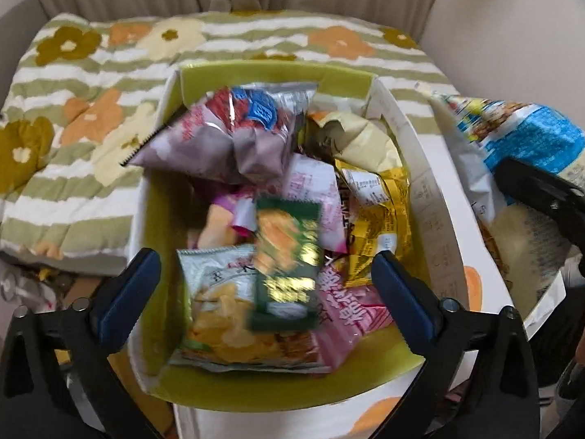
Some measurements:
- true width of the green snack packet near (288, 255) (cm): 4.3
